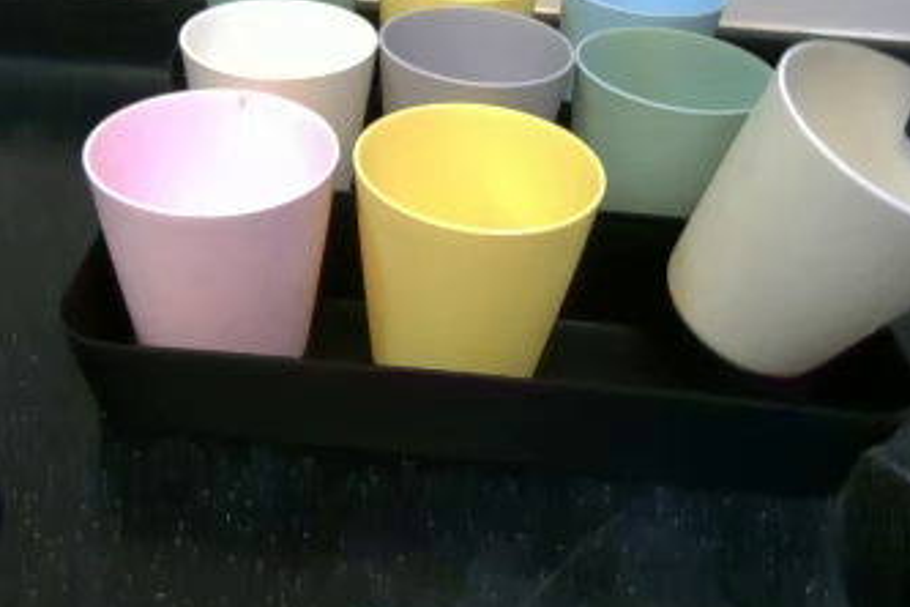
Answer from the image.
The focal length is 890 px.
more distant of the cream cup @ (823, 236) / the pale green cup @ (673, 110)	the pale green cup
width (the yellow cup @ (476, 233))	6.6 cm
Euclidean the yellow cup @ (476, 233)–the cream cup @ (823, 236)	9.2 cm
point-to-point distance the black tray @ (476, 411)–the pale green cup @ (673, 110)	12.8 cm
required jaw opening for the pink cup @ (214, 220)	6.5 cm
